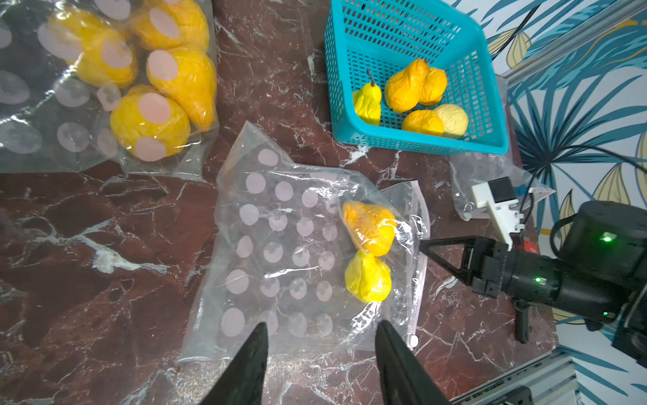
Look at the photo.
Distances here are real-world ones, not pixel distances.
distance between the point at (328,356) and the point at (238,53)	0.431m.
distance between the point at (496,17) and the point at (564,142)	0.355m.
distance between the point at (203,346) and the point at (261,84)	0.336m.
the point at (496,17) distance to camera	0.536m.
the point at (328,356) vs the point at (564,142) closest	The point at (328,356).
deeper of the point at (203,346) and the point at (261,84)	The point at (261,84).
